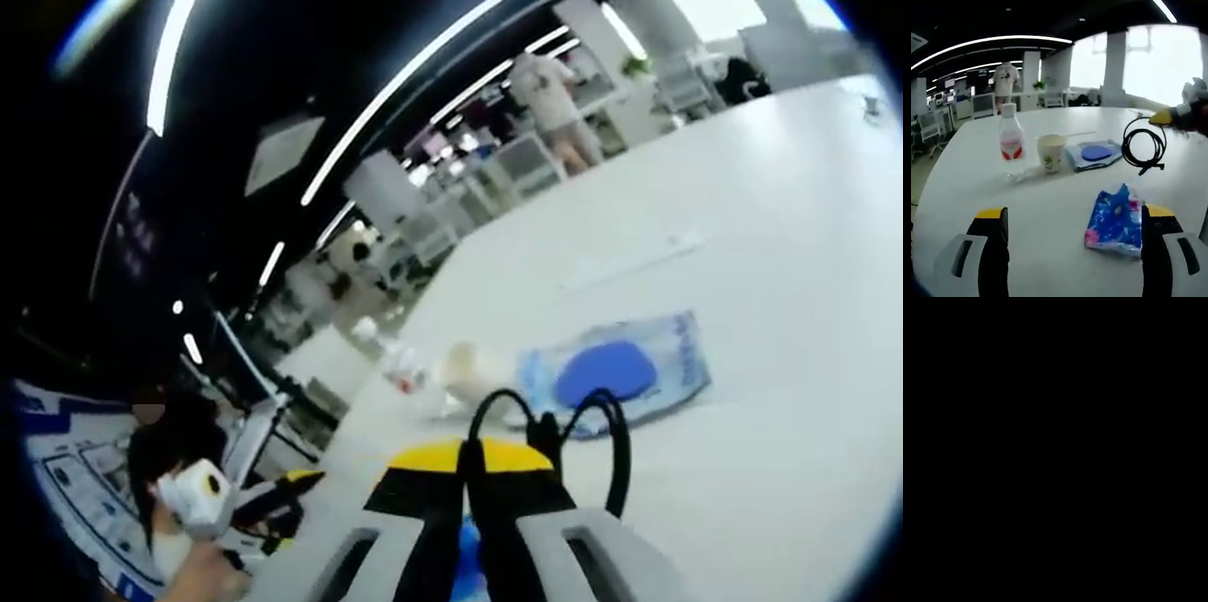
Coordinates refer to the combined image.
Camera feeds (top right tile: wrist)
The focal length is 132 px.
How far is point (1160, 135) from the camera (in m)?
0.687
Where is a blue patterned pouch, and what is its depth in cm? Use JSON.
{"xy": [1114, 221], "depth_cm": 20.1}
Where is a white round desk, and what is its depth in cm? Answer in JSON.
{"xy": [984, 186], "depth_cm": 26.5}
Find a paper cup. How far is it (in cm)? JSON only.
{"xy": [1050, 152], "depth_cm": 29.6}
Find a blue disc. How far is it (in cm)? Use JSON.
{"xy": [1094, 152], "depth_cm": 41.6}
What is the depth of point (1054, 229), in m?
0.196
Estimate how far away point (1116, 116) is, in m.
0.962
